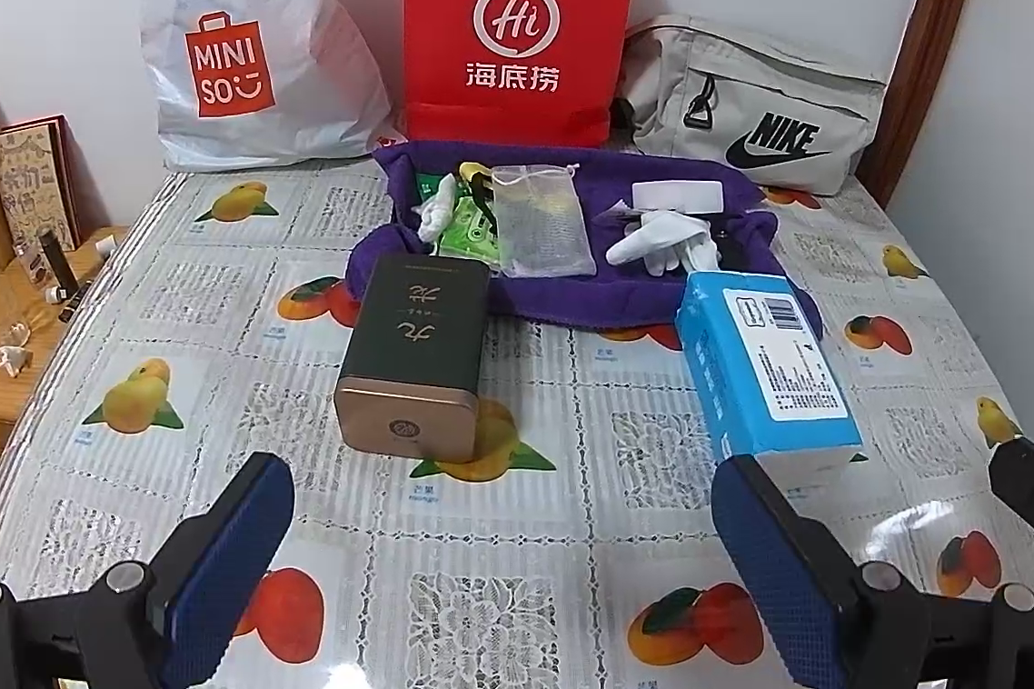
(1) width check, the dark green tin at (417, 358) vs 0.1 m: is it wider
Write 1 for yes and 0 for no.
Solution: 0
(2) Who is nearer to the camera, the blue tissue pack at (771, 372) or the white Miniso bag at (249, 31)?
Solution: Going with the blue tissue pack.
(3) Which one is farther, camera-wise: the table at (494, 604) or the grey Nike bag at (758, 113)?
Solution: I'd go with the grey Nike bag.
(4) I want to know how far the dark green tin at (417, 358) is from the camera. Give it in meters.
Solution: About 0.311 m from the camera.
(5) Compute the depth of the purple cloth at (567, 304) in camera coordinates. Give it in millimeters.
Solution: Around 399 mm.
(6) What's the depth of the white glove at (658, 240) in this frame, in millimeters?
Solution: Maybe 425 mm.
